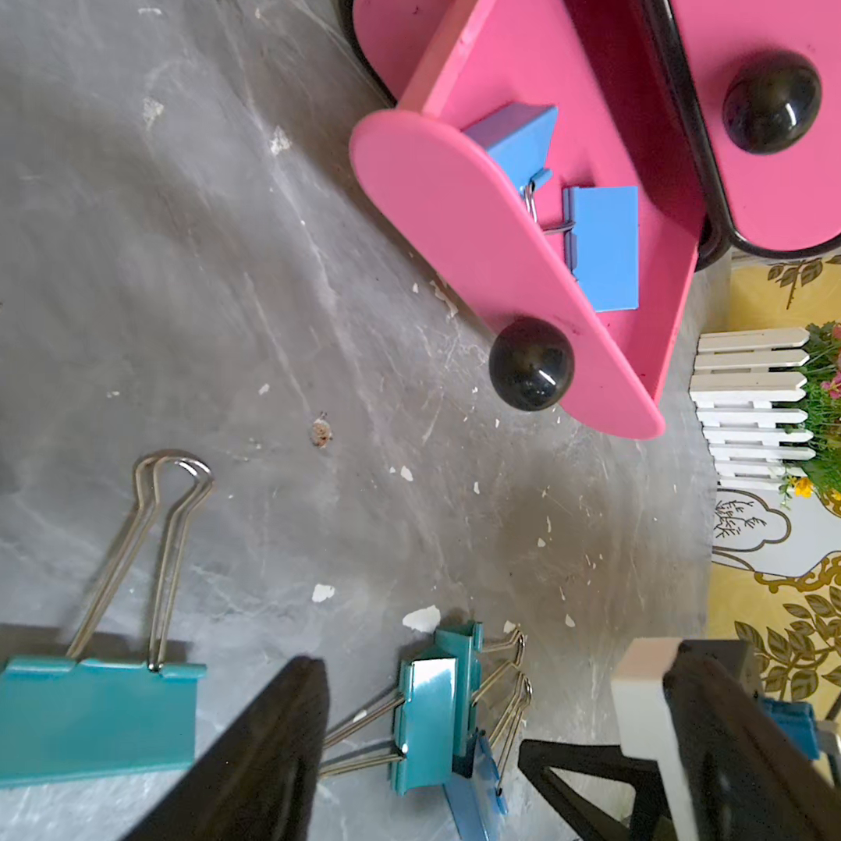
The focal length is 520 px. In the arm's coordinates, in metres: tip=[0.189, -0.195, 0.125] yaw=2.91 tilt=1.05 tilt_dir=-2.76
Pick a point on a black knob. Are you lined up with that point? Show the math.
Black knob: at (773, 101)
Where the gripper would land if it went straight down: (180, 576)
Error right in the image: about 0.113 m
Error up in the image: about 0.145 m
Image right, in the arm's axes = (cos(yaw), sin(yaw)) = (cos(2.91), sin(2.91)) = (-0.973, 0.230)
Image up, in the arm's axes = (-sin(yaw), cos(yaw)) = (-0.230, -0.973)
Move = error right * image right + error up * image up = 0.113 * (-0.973, 0.230) + 0.145 * (-0.230, -0.973) = (-0.143, -0.115) m
Target = tip + move = (0.189, -0.195) + (-0.143, -0.115) = (0.046, -0.310) m
Length of the move = sqrt((-0.143)^2 + (-0.115)^2) = 0.184 m
Lined up (within 0.02 m)? 0.184 >= 0.02, so no
